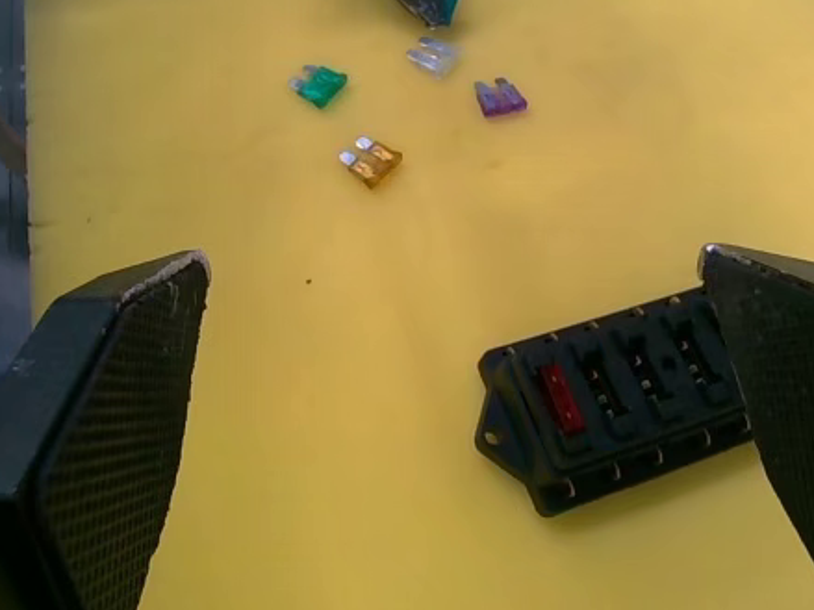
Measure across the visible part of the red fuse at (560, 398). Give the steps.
True size ≈ 1.9 cm
Endpoints: (547, 366), (575, 433)
Size in pixels = √((575 − 547)² + (433 − 366)²) = 73 px
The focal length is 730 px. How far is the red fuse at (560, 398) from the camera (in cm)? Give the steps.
Distance = focal length × true size ÷ size in pixels = 730 × 1.9 ÷ 73 = 19.0 cm
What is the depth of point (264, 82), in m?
0.295
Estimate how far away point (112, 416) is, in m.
0.069
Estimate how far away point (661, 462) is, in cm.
21.0
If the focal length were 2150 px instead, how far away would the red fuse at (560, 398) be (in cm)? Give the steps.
Distance = focal length × true size ÷ size in pixels = 2150 × 1.9 ÷ 73 = 56.0 cm
